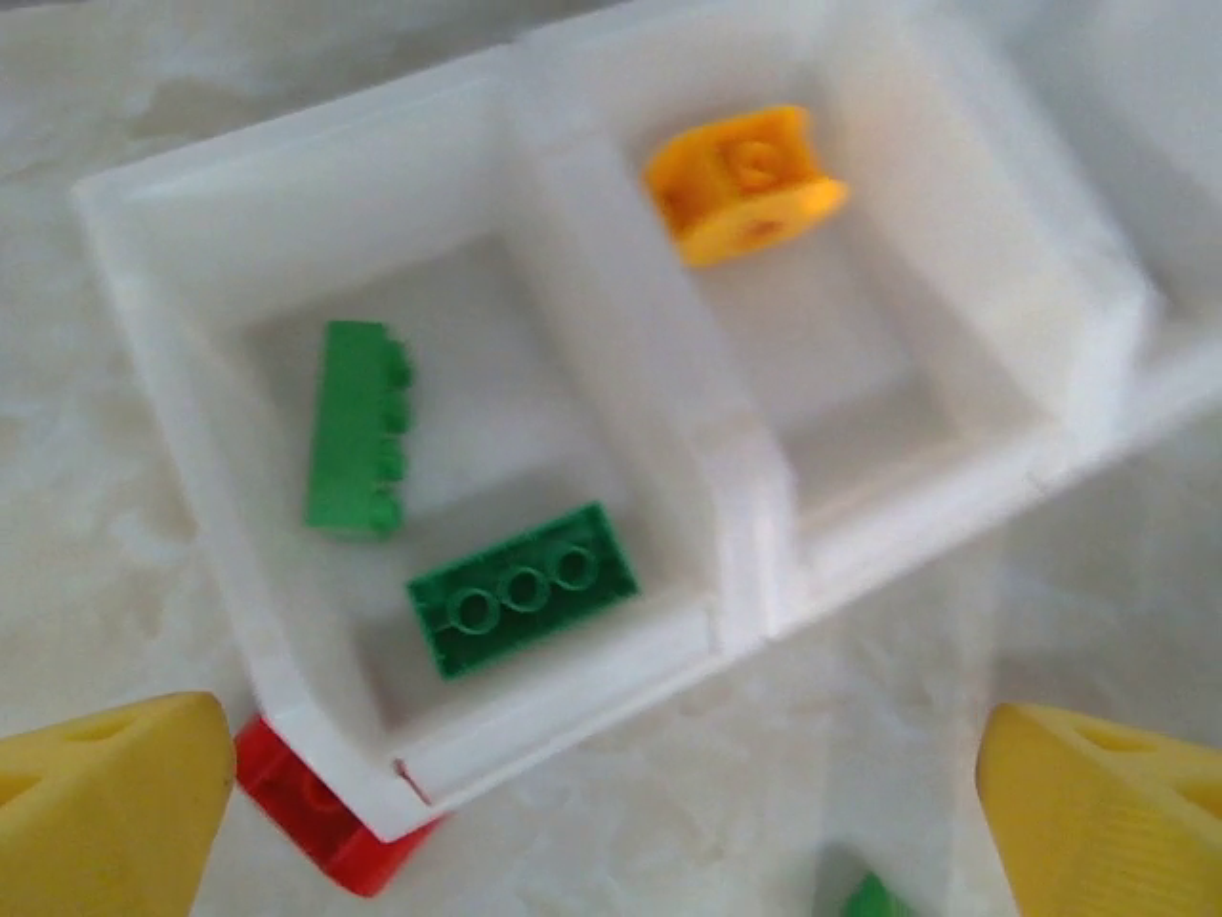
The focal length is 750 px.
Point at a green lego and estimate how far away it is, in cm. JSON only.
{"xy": [527, 587], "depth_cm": 22.6}
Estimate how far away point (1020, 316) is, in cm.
22.8
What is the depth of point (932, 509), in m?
0.225
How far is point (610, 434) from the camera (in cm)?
25.0
